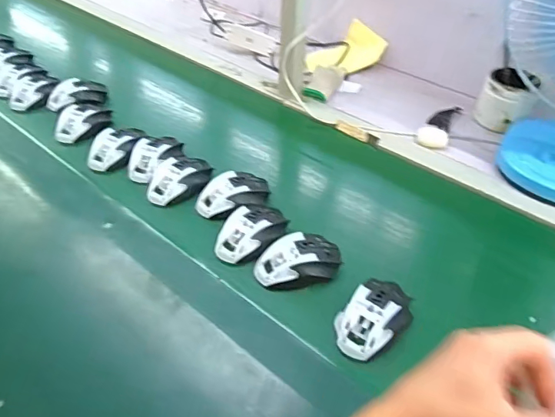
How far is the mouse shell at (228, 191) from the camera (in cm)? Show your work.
Endpoints: (195, 206), (267, 183)
True size ≈ 11.7 cm
Size in the image = √((267 - 195)² + (206 - 183)²) = 76 px
Focal length ≈ 460 px
Distance from the camera = focal length × true size / size in the image = 460 × 11.7 / 76 = 70.8 cm
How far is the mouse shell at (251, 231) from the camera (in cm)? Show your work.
Endpoints: (217, 258), (275, 208)
True size ≈ 10.7 cm
Size in the image = √((275 - 217)² + (258 - 208)²) = 77 px
Distance from the camera = focal length × true size / size in the image = 460 × 10.7 / 77 = 63.9 cm
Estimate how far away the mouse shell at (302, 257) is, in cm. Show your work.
Endpoints: (252, 271), (340, 250)
True size ≈ 11.8 cm
Size in the image = √((340 - 252)² + (271 - 250)²) = 90 px
Distance from the camera = focal length × true size / size in the image = 460 × 11.8 / 90 = 60.3 cm
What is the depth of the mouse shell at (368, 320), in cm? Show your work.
Endpoints: (338, 349), (402, 289)
True size ≈ 10.3 cm
Size in the image = √((402 - 338)² + (349 - 289)²) = 88 px
Distance from the camera = focal length × true size / size in the image = 460 × 10.3 / 88 = 53.8 cm
